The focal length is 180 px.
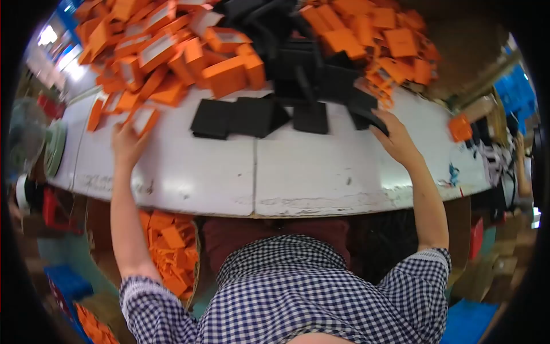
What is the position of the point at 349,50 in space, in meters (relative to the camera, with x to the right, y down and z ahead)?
(0.192, -0.307, 0.358)

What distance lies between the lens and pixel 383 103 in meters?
0.42

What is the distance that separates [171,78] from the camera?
1.134 ft

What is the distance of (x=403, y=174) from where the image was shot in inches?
15.52

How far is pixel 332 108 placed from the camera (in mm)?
401

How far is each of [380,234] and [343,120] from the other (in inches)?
18.41

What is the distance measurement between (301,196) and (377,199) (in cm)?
19.5

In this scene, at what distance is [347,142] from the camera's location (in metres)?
0.40

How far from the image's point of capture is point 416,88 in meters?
0.43

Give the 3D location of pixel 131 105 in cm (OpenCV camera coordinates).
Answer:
(-39.7, -17.0, 34.0)

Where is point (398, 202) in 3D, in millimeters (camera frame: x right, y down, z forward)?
(316, 91, 370)

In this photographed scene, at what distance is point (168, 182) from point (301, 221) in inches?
14.79

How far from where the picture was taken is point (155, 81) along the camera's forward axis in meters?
0.34

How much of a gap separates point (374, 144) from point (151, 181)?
56.0 centimetres

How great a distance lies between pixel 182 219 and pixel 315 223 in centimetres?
51.1

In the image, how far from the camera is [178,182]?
13.79 inches

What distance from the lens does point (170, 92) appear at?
1.189ft

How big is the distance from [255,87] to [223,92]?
79 mm
